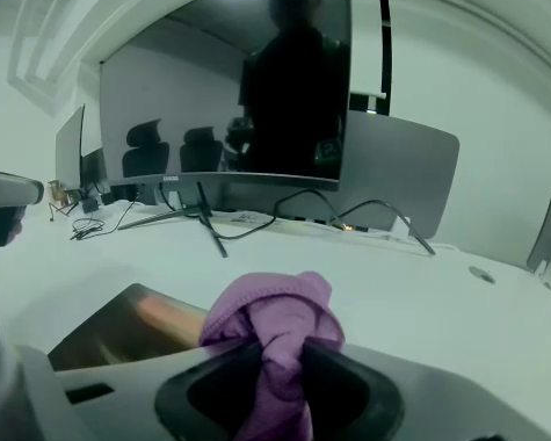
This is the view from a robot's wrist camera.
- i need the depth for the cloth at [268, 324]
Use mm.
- Close to 91 millimetres.
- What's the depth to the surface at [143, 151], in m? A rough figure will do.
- Close to 0.33 metres.
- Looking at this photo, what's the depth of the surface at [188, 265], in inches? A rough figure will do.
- Looks like 9 inches.
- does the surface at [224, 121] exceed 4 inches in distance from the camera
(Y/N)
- Y
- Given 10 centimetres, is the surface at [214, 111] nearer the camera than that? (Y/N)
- N
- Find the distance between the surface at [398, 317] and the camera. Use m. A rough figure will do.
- The depth is 0.14 metres.
